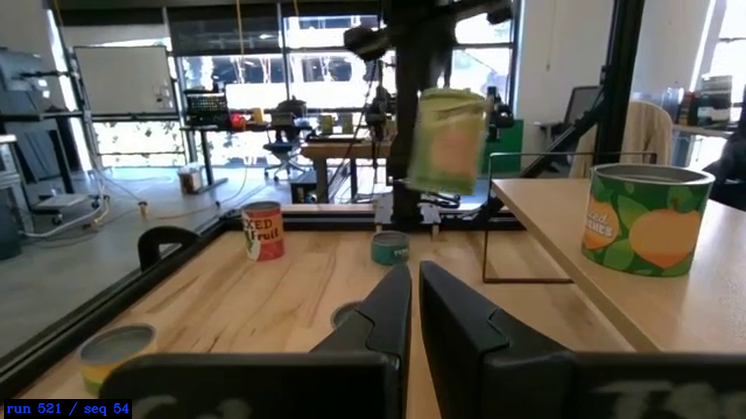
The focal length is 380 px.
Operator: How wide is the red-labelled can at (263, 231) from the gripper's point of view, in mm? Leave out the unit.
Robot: 61
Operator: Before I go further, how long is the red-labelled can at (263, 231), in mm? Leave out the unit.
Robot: 96
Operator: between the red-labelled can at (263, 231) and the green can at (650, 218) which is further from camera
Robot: red-labelled can
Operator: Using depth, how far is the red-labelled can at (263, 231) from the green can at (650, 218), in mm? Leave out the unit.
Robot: 523
